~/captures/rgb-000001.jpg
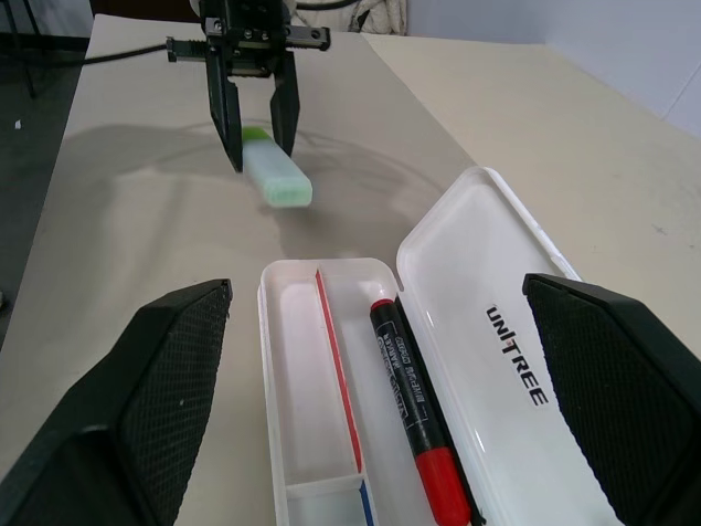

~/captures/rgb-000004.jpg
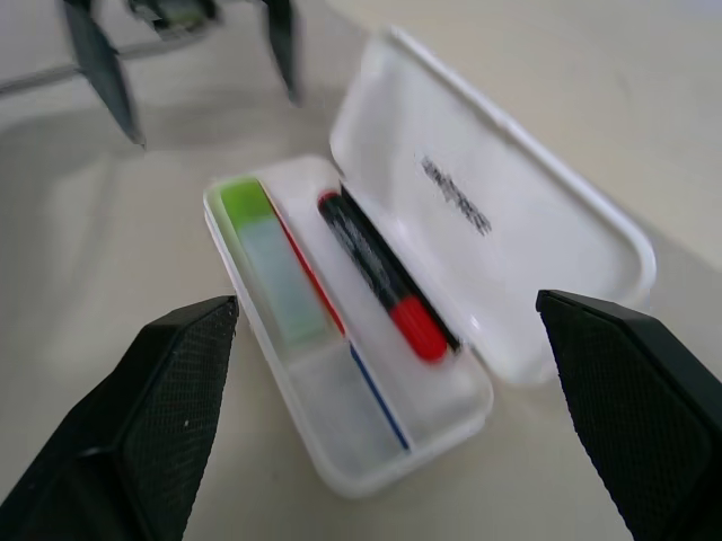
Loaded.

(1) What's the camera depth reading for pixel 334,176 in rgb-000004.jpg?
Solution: Pixel 334,176 in rgb-000004.jpg sits about 302 millimetres away.
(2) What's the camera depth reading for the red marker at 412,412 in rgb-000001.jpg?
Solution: I'd say 211 millimetres.
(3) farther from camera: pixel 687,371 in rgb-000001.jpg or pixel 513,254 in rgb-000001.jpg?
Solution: pixel 513,254 in rgb-000001.jpg
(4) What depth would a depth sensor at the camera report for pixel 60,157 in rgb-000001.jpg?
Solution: Roughly 347 millimetres.
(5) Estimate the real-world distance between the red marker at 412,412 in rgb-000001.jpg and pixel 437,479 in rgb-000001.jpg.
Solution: Just about 31 millimetres.
